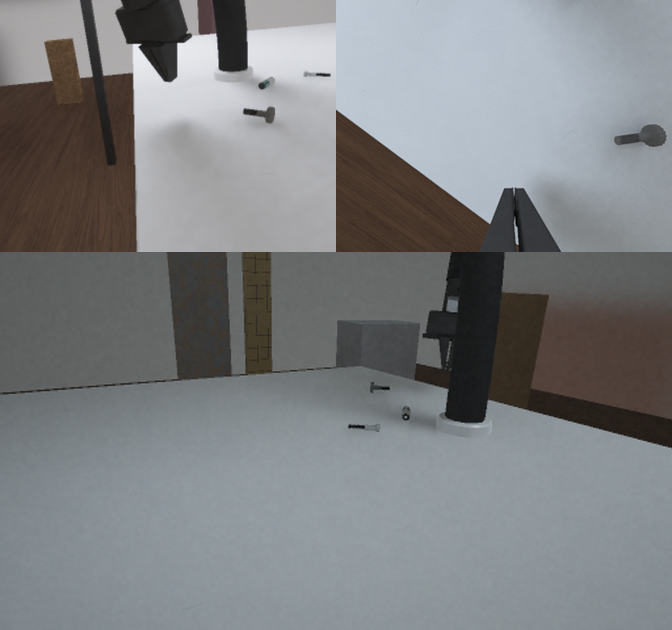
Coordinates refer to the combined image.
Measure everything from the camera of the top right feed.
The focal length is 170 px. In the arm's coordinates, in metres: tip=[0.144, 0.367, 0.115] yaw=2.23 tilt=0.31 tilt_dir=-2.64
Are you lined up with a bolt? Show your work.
Bolt: pixel (649, 135)
Spot straight below the gripper: (507, 168)
Offset right in the image ≈ 0.147 m
Offset up in the image ≈ 0.041 m
Image right, in the arm's axes = (cos(yaw), sin(yaw)) = (cos(2.23), sin(2.23)) = (-0.612, 0.790)
Image up, in the arm's axes = (-sin(yaw), cos(yaw)) = (-0.790, -0.612)
Move = offset right * image right + offset up * image up = 0.147 * (-0.612, 0.790) + 0.041 * (-0.790, -0.612) = (-0.122, 0.091) m
Target = tip + move = (0.144, 0.367) + (-0.122, 0.091) = (0.022, 0.458) m
Distance to move = sqrt((-0.122)^2 + 0.091^2) = 0.152 m
Lined up (within 0.02 m)? 0.152 >= 0.02, so no
